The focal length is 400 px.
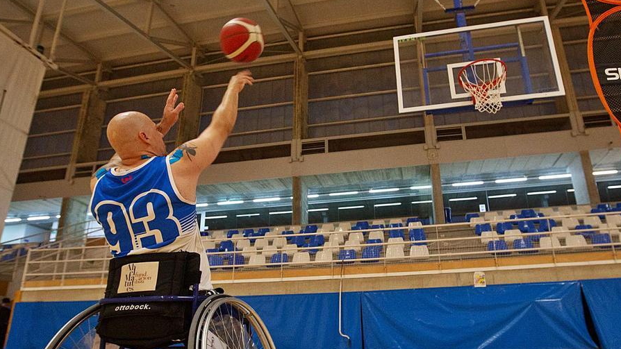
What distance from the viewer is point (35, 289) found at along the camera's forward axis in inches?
350

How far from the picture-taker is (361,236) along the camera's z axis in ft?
34.0

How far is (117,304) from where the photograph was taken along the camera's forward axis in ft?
4.99

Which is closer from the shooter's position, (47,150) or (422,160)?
(422,160)

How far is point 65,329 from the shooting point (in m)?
1.65

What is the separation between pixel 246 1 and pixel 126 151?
1354 cm

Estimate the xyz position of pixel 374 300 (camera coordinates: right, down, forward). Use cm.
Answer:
(115, 226, 704)

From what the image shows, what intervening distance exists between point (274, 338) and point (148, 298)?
6.31 meters

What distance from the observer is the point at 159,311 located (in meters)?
1.45

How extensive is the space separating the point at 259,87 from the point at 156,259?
14.7m

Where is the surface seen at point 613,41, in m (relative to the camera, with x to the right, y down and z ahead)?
(1.26, -0.55, 1.64)

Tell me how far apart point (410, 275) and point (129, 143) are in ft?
21.6

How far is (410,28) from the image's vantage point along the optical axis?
1465 centimetres

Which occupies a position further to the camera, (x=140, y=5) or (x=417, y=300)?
(x=140, y=5)

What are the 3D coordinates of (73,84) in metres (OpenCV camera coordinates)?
(-9.43, -3.55, 17.04)

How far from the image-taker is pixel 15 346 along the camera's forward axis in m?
8.37

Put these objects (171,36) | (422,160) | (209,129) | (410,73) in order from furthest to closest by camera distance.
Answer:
(171,36) → (422,160) → (410,73) → (209,129)

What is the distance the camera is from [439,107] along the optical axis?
6268mm

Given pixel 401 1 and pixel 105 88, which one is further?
pixel 105 88

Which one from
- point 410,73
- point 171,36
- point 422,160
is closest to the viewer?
point 410,73

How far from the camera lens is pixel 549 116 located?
12.4 metres

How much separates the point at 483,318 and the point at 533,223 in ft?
17.8

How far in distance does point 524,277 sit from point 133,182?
286 inches
